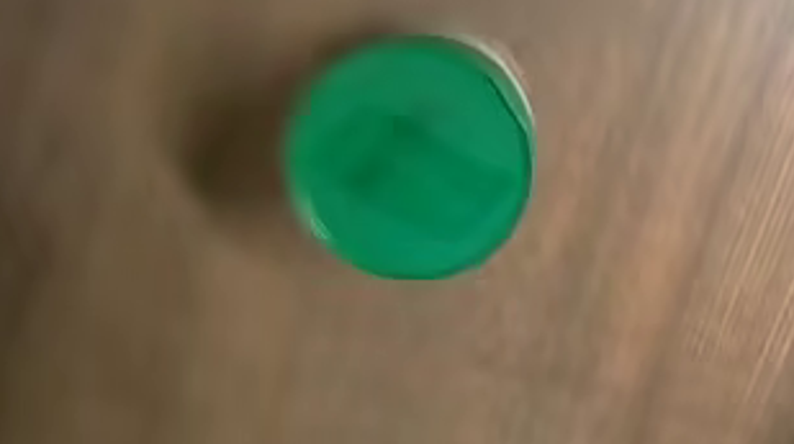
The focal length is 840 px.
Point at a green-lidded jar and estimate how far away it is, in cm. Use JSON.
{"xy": [409, 132], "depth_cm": 22.0}
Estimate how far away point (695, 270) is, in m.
0.316
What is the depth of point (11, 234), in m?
0.324
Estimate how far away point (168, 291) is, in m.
0.329
